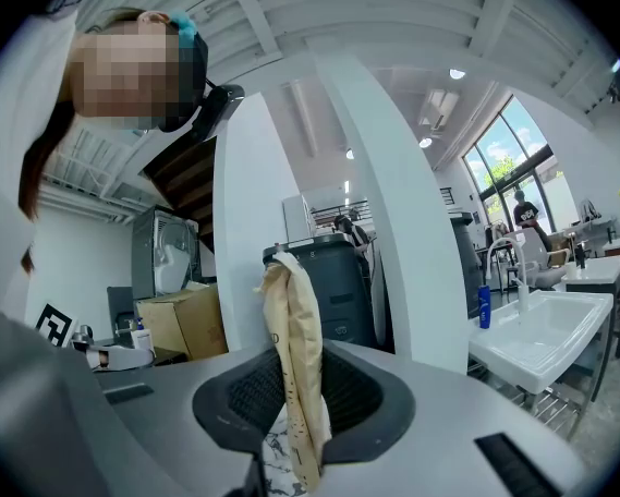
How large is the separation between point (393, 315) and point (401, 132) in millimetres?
714

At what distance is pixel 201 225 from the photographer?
224.6 centimetres

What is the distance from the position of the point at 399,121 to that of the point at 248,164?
1216 millimetres

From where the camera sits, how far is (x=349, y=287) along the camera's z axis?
79.0cm

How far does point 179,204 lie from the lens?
1949 millimetres

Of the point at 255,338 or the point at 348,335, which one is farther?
the point at 255,338

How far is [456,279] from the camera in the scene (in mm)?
401

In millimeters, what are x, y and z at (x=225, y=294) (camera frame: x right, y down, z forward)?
(-465, 250, 815)

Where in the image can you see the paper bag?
(294, 339)

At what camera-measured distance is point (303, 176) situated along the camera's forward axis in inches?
231.41

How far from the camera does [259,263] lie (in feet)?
3.936

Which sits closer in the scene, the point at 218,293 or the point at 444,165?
the point at 218,293

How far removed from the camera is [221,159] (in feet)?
3.208

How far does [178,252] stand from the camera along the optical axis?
134.0 cm

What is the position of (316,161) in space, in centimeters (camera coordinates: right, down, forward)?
(25.3, -321.4, 576.6)

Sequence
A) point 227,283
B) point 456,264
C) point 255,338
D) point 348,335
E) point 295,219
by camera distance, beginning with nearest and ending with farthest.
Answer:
point 456,264
point 348,335
point 227,283
point 255,338
point 295,219

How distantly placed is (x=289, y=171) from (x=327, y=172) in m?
3.187

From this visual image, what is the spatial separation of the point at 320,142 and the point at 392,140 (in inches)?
237.14
